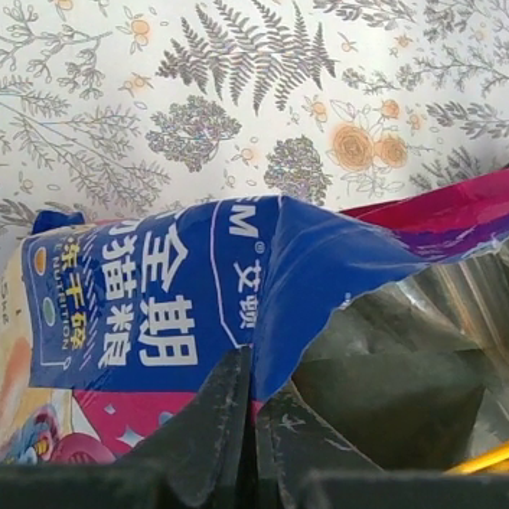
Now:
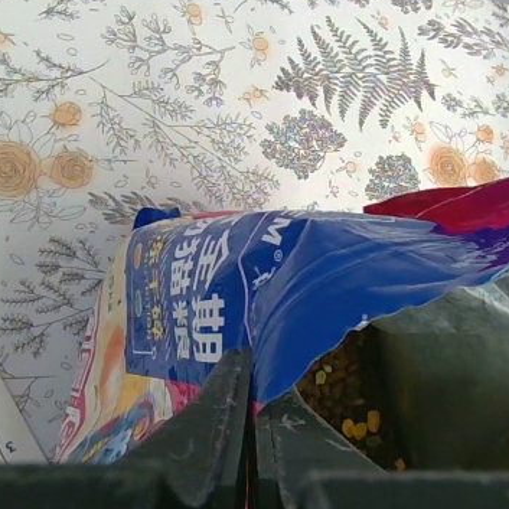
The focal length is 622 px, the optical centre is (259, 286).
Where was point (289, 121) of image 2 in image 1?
[176, 110]
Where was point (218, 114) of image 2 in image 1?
[97, 107]
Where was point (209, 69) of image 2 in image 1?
[84, 59]
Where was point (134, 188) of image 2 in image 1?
[7, 194]
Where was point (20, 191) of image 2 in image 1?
out of view
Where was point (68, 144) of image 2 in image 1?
out of view
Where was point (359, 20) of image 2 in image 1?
out of view
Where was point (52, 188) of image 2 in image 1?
out of view
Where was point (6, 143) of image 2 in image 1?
out of view
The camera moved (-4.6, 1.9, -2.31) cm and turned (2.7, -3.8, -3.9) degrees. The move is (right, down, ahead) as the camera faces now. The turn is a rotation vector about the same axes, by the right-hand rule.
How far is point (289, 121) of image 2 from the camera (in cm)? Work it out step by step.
Match in image 1: (176, 110)
Lens distortion: small
Without the rotation = (176, 110) rotated by (-2.7, 3.8, 3.9) degrees = (229, 138)
Shift in x = 229 - 289 = -60 px
Pixels from centre = 229 - 259 = -30 px
Depth = (focal length × move right - pixels from centre × move ahead) / shift = (622 × (-4.6) - (-30) × (-2.31)) / (-60) = (-2861.2 - 69.3) / (-60) = -2930.5 / (-60) = 48.8 cm
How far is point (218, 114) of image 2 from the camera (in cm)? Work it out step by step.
Match in image 1: (97, 107)
Lens distortion: small
Without the rotation = (97, 107) rotated by (-2.7, 3.8, 3.9) degrees = (153, 132)
Shift in x = 153 - 218 = -65 px
Pixels from centre = 153 - 259 = -106 px
Depth = (focal length × move right - pixels from centre × move ahead) / shift = (622 × (-4.6) - (-106) × (-2.31)) / (-65) = (-2861.2 - 244.86) / (-65) = -3106.06 / (-65) = 47.8 cm
